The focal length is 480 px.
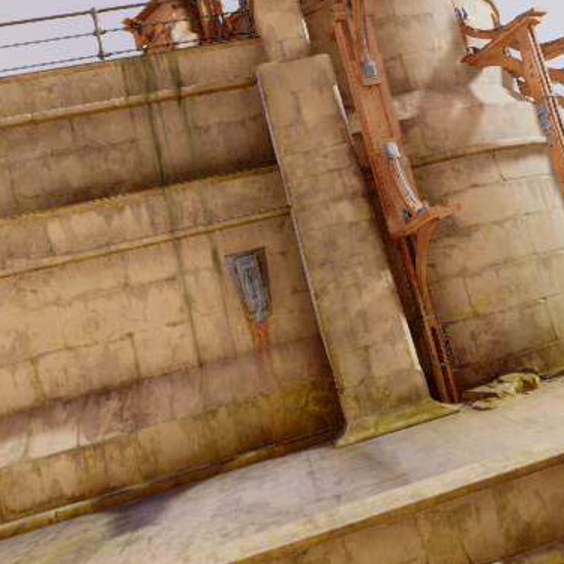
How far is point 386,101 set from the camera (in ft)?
20.5

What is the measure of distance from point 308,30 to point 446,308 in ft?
16.2

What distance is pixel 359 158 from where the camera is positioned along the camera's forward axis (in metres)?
6.84

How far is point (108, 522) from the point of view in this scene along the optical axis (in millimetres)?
5560

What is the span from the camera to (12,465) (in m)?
6.22

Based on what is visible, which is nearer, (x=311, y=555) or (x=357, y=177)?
(x=311, y=555)

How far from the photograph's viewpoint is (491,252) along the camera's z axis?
6542 mm

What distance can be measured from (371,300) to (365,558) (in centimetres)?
311

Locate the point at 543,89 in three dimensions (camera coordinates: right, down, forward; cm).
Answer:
(373, -275, 627)

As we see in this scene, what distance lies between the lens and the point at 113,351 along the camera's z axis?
6.73m

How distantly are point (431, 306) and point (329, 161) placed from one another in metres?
2.46

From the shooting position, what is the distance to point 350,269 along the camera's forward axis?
635 centimetres

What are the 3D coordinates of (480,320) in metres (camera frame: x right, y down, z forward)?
(2.78, 0.52, 6.49)

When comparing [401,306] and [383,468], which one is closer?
[383,468]

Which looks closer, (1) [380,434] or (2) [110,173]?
(1) [380,434]

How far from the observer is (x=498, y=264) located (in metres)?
6.54

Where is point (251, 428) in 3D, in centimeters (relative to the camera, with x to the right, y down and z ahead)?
(-35, 181, 628)

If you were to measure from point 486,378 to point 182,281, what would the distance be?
434cm

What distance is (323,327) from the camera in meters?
6.29

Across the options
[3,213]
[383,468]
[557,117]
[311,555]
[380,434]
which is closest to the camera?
[311,555]

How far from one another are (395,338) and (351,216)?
5.67 feet

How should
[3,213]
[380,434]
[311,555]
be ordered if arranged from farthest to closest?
[3,213], [380,434], [311,555]

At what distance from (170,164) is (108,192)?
0.94 metres
